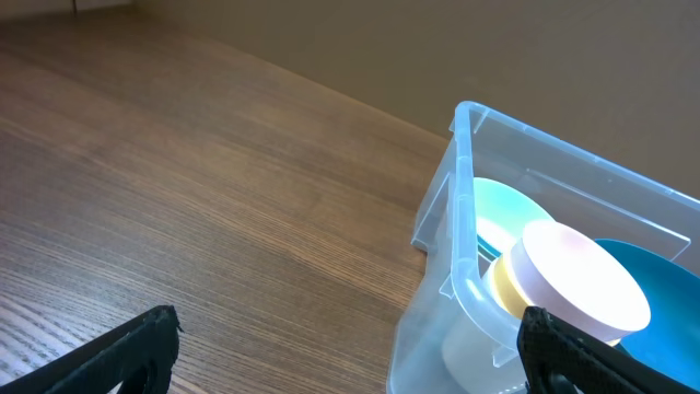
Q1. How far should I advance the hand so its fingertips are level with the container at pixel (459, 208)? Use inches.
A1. 4.4

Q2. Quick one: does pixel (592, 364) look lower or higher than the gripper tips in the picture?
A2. lower

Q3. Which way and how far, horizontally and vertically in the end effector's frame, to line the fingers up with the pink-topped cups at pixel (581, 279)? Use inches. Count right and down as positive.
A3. (5.0, 2.1)

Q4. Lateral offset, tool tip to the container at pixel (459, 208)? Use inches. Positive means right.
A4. 2.5

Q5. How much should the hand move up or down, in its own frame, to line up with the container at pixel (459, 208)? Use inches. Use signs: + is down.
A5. 0.9

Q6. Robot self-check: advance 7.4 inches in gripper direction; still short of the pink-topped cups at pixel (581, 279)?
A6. no

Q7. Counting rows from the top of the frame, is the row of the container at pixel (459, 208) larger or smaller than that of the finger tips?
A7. smaller

